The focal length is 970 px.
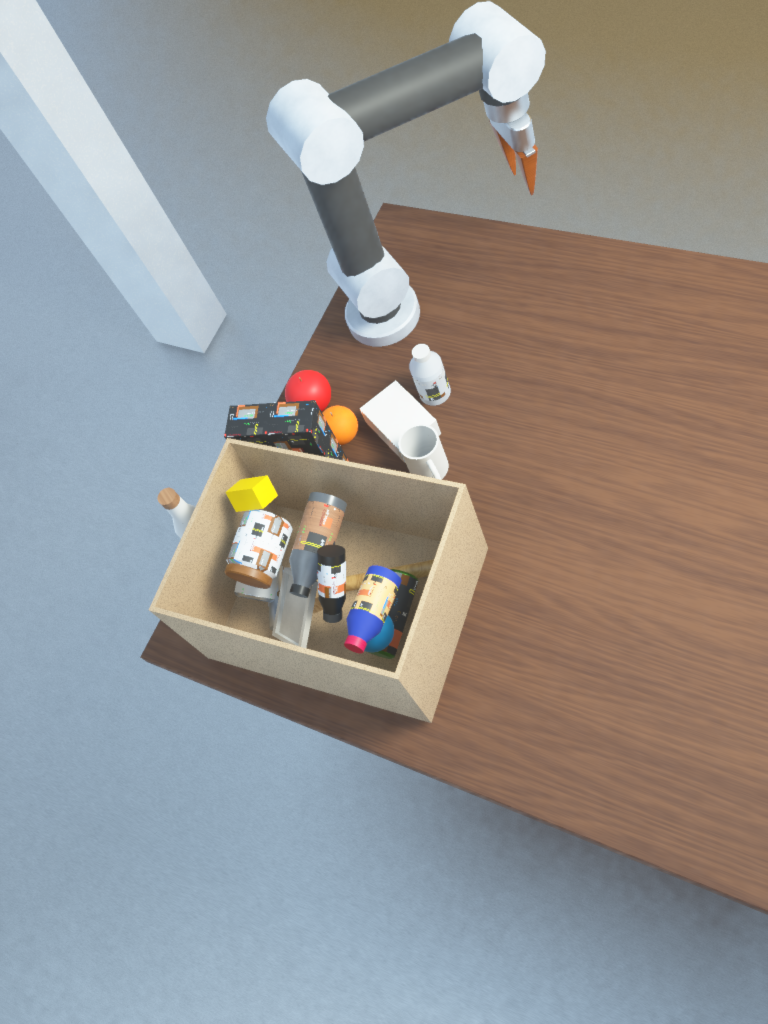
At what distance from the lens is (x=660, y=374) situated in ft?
5.415

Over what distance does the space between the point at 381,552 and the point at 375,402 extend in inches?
10.87

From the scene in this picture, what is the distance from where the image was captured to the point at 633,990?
1.979 m

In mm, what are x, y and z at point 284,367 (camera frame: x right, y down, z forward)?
(-303, -440, 2949)

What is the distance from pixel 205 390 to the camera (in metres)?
2.984

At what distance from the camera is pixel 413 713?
145.2 centimetres

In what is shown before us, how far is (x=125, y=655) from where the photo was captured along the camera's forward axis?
262.7cm

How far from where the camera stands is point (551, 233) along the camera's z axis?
184.8 centimetres

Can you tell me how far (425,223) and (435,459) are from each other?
0.593 metres

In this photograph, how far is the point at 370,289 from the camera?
5.554 ft

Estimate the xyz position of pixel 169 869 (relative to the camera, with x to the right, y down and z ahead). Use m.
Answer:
(-0.516, 0.859, 2.329)

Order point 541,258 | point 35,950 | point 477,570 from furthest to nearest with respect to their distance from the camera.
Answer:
point 35,950, point 541,258, point 477,570

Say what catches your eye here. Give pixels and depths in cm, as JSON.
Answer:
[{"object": "jar", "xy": [258, 548], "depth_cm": 147.3}, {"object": "tray", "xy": [293, 613], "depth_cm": 154.8}]

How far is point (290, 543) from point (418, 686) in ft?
1.359

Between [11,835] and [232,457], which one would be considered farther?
[11,835]

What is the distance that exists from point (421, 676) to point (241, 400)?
172.6 centimetres

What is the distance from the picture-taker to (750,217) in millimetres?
2782

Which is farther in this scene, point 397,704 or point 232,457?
point 232,457
